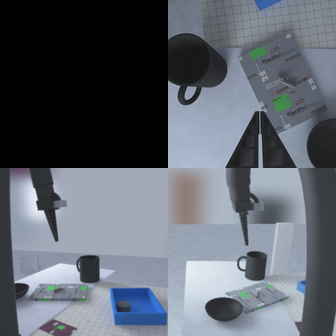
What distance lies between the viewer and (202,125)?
0.990 feet

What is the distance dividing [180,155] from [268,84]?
0.25 m

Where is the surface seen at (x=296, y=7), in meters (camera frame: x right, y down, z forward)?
(0.106, -0.181, 0.304)

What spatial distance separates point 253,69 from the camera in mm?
291

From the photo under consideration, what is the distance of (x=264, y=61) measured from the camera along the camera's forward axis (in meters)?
0.29

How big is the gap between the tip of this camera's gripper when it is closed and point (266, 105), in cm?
16.8

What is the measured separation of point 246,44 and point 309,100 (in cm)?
19.0

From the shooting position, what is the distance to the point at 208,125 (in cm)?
30.1

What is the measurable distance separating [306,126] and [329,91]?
9.5cm

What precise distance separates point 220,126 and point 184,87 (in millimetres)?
125

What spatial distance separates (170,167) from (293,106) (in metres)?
0.30

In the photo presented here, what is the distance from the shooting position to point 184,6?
1.30 metres

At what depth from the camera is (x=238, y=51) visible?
305 mm

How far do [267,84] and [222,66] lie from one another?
103 mm

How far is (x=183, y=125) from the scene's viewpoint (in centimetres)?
30.4

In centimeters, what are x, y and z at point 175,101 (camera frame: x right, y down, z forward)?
(-17.3, 4.0, 30.8)

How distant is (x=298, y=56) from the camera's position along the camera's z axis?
0.29m

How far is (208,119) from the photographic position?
0.30 m

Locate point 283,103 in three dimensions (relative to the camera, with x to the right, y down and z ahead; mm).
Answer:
(69, 42, 283)
